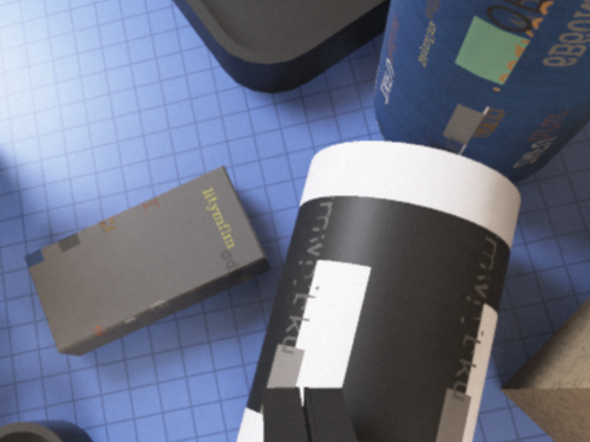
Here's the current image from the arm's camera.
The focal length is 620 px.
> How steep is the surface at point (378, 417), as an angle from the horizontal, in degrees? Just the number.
4
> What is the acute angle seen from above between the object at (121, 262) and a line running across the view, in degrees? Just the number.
25
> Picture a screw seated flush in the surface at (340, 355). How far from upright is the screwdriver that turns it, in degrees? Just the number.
18
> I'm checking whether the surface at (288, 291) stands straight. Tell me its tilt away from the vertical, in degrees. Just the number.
30
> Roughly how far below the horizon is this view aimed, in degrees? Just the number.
74
